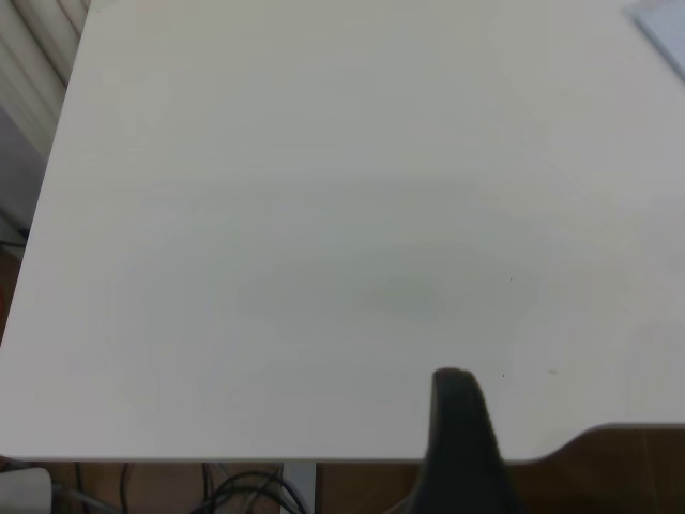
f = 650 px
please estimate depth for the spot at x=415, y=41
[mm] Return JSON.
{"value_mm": 607}
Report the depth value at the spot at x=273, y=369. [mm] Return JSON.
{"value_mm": 493}
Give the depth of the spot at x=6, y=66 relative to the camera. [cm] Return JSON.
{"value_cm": 60.2}
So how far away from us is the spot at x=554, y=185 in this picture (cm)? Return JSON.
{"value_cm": 53.4}
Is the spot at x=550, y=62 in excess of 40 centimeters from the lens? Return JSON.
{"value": true}
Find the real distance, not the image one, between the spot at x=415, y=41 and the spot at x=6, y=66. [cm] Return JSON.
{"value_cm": 37.3}
